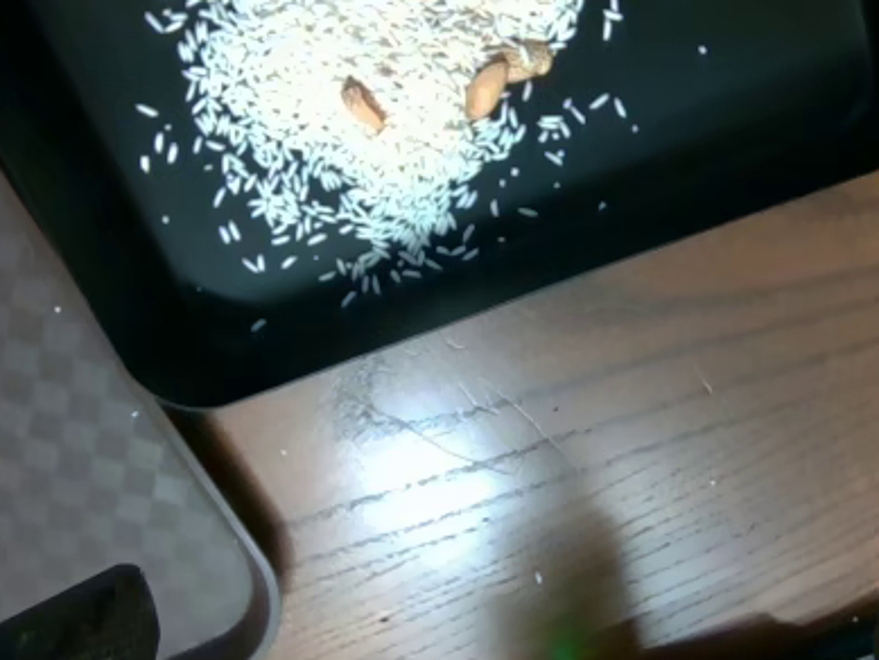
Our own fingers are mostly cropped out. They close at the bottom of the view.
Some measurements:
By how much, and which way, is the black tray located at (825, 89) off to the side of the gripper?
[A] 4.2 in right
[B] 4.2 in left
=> A
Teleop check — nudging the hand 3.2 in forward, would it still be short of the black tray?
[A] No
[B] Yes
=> B
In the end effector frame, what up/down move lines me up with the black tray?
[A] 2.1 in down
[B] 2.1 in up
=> B
